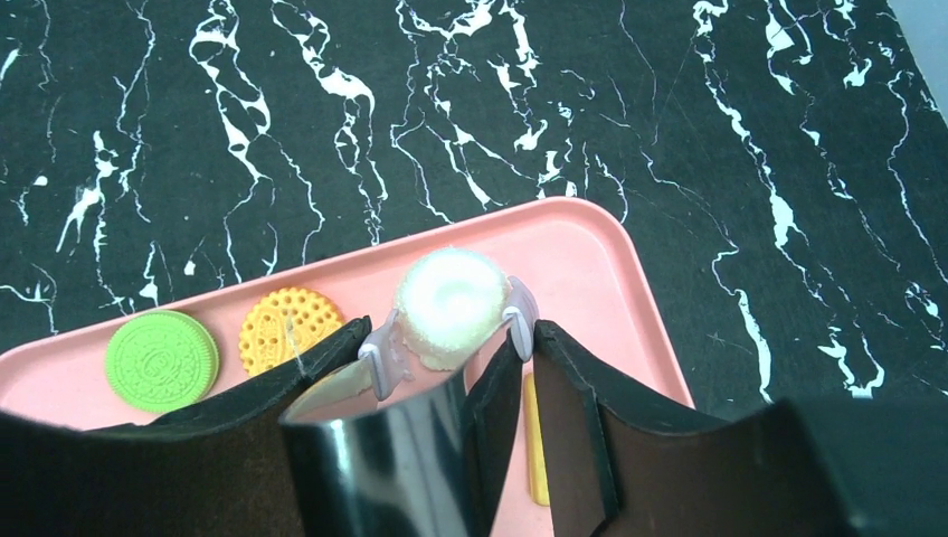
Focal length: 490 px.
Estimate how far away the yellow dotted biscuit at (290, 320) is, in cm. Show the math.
Physical size ≈ 4.4 cm
Endpoints: (240, 349), (328, 299)
Apparent size = sqrt((328 - 240)^2 + (349 - 299)^2) = 101 px
Depth = focal length * physical size / apparent size = 490 * 4.4 / 101 = 21.3 cm
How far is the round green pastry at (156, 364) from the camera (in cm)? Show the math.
Physical size ≈ 4.5 cm
Endpoints: (112, 386), (211, 337)
Apparent size = sqrt((211 - 112)^2 + (386 - 337)^2) = 110 px
Depth = focal length * physical size / apparent size = 490 * 4.5 / 110 = 20.0 cm
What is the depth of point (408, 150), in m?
0.251
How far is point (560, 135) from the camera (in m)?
0.256
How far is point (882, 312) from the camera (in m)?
0.240
